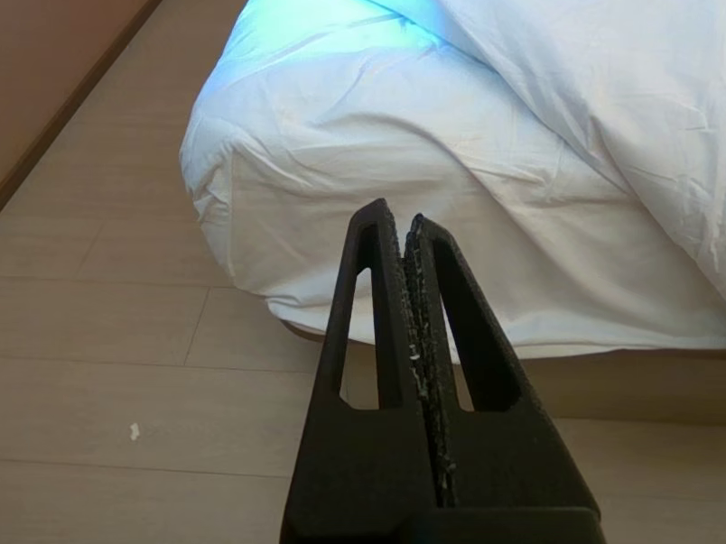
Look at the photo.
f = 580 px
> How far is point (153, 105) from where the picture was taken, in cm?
161.6 centimetres
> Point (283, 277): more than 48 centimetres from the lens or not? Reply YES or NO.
YES
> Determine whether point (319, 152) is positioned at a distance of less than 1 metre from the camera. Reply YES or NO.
YES
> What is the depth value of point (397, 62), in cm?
63.9 centimetres
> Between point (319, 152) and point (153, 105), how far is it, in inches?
47.7 inches
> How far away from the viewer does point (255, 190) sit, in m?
0.618 metres
